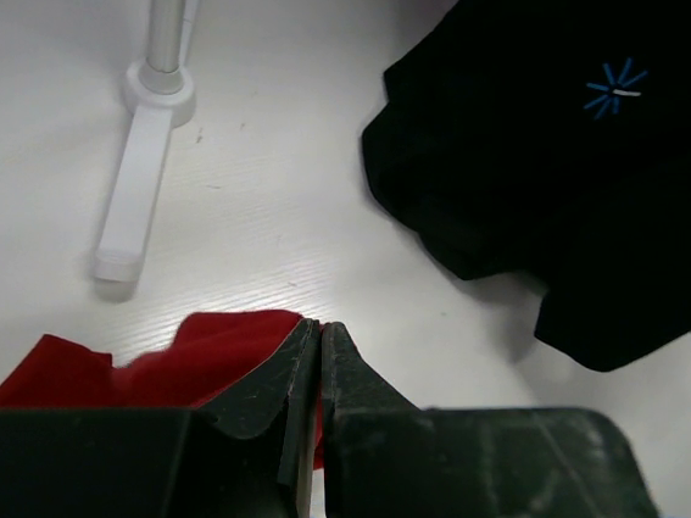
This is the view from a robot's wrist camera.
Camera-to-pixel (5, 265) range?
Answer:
roughly 12.5 in
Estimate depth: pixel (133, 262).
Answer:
roughly 13.0 in
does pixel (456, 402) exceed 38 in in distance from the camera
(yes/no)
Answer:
no
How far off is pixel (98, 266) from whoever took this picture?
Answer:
roughly 12.6 in
